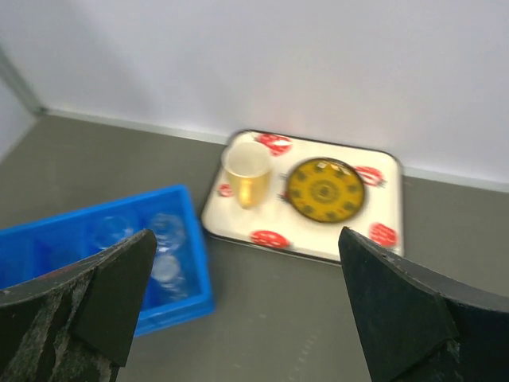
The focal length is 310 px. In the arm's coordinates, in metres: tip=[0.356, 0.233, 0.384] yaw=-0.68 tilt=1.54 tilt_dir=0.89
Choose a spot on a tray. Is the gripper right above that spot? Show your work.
Tray: at (273, 226)
Spot straight below the gripper: (258, 367)
Error right in the picture ~ 0.028 m
Error up in the picture ~ 0.221 m
Picture right, in the arm's axes = (cos(yaw), sin(yaw)) = (cos(-0.68), sin(-0.68)) = (0.778, -0.629)
Picture up, in the arm's axes = (-sin(yaw), cos(yaw)) = (0.629, 0.778)
Move = error right * picture right + error up * picture up = 0.028 * (0.778, -0.629) + 0.221 * (0.629, 0.778) = (0.161, 0.154) m
New position = tip + move = (0.356, 0.233) + (0.161, 0.154) = (0.517, 0.387) m
Distance to move = sqrt(0.161**2 + 0.154**2) = 0.223 m
Lined up (within 0.02 m)? 0.223 >= 0.02, so no
